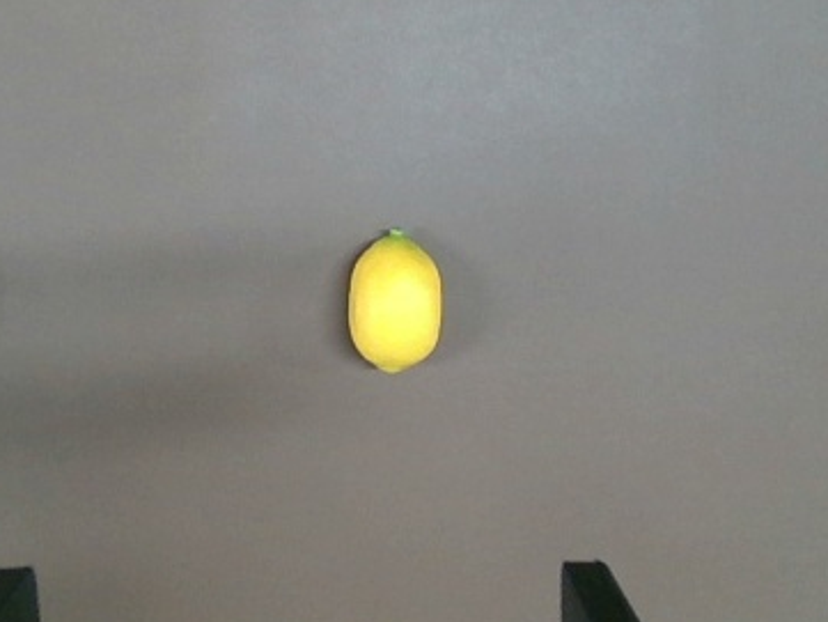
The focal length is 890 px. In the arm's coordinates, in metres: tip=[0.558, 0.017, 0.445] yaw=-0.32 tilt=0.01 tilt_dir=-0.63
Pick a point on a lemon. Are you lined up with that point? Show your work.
Lemon: at (393, 278)
Going straight down, the gripper lands at: (330, 263)
Offset right in the picture ≈ 0.040 m
Offset up in the picture ≈ -0.003 m
Picture right, in the arm's axes = (cos(yaw), sin(yaw)) = (cos(-0.32), sin(-0.32)) = (0.949, -0.315)
Picture up, in the arm's axes = (-sin(yaw), cos(yaw)) = (0.315, 0.949)
Move = offset right × picture right + offset up × picture up = 0.040 × (0.949, -0.315) + (-0.003) × (0.315, 0.949) = (0.037, -0.015) m
Target = tip + move = (0.558, 0.017) + (0.037, -0.015) = (0.595, 0.002) m
Length of the move = √(0.037² + (-0.015)²) = 0.040 m
Lined up (within 0.02 m)? 0.040 ≥ 0.02, so no
